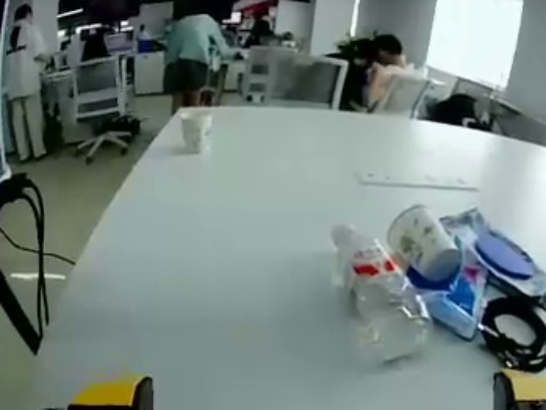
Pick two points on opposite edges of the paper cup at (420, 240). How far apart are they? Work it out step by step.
Real size: about 9.5 cm
Endpoints: (399, 216), (450, 274)
Apparent size = sqrt((450 - 399)^2 + (274 - 216)^2) = 77 px
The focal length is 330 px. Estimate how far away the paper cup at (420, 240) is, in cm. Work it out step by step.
Depth = focal length * real size / apparent size = 330 * 9.5 / 77 = 40.7 cm
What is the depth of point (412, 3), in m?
3.982
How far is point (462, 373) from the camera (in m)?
0.286
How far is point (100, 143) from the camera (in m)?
2.528
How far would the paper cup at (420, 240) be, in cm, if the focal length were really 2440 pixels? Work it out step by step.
Depth = focal length * real size / apparent size = 2440 * 9.5 / 77 = 301.0 cm
